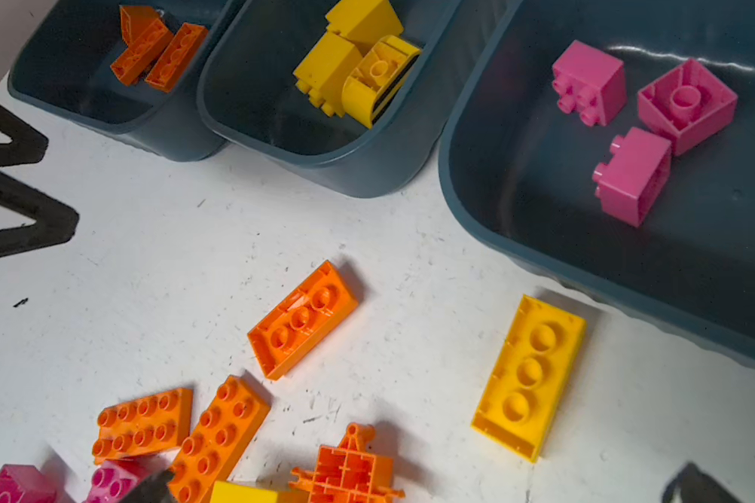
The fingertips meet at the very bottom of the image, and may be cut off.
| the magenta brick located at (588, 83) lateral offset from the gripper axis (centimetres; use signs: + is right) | 8.6 |
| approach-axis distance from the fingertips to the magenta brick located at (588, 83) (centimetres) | 19.8 |
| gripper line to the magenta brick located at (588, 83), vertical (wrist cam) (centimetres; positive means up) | 2.3 |
